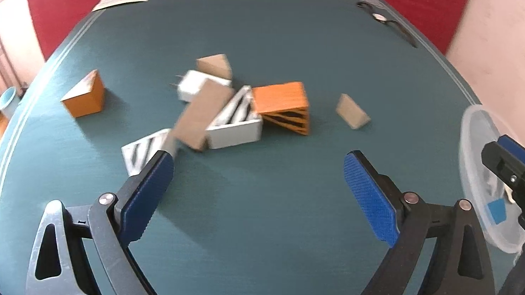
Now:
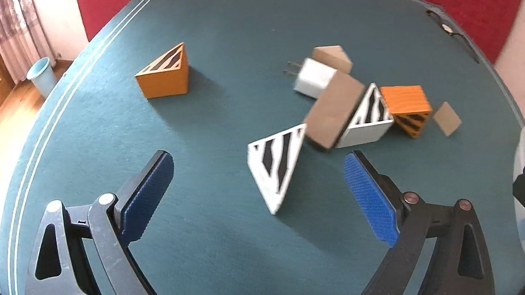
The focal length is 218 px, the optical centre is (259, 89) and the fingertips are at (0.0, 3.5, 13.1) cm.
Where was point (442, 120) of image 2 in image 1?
[346, 113]
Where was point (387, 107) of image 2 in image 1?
[256, 107]
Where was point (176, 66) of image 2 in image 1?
[89, 89]
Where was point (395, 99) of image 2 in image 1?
[267, 98]
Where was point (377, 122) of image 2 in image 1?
[240, 122]
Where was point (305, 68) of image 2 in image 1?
[187, 78]
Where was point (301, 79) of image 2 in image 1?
[181, 89]
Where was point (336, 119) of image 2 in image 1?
[201, 122]
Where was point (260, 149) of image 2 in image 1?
[130, 150]
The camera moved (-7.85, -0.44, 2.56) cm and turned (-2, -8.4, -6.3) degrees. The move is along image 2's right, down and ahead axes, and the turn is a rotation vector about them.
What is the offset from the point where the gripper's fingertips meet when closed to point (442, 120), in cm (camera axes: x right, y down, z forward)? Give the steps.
Match in image 1: (346, 113)
Lens distortion: too large to triangulate
Depth ≈ 16.8 cm
Right of the camera ≈ 19.4 cm
Down from the camera ≈ 3.4 cm
Offset = (right, down, depth) - fingertips = (19.4, 3.4, 16.8) - (0.0, 3.5, 13.1) = (19.4, -0.1, 3.7) cm
Is that point where the fingertips would close? no
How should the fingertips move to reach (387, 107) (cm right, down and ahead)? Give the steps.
Match in image 1: (256, 107)
Lens distortion: too large to triangulate
Depth ≈ 14.9 cm
Right of the camera ≈ 10.0 cm
Down from the camera ≈ 1.4 cm
Offset = (right, down, depth) - fingertips = (10.0, 1.4, 14.9) - (0.0, 3.5, 13.1) = (10.0, -2.1, 1.8) cm
Is that point where the fingertips would close? no
